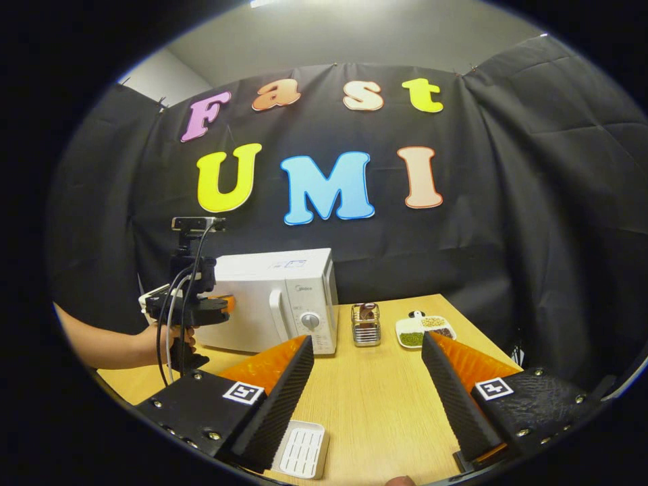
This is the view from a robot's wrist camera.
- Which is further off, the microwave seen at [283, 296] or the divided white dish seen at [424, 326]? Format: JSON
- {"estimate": "divided white dish"}
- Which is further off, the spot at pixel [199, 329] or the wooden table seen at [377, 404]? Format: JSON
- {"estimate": "spot at pixel [199, 329]"}
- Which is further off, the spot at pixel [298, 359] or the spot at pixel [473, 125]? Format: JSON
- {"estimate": "spot at pixel [473, 125]"}
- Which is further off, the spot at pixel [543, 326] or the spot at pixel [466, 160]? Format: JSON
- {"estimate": "spot at pixel [466, 160]"}
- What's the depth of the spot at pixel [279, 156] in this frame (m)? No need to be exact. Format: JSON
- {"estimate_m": 0.81}
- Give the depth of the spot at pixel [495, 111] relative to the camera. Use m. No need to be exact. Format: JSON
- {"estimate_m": 0.55}
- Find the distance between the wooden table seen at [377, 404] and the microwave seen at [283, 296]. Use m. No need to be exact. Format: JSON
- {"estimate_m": 0.31}
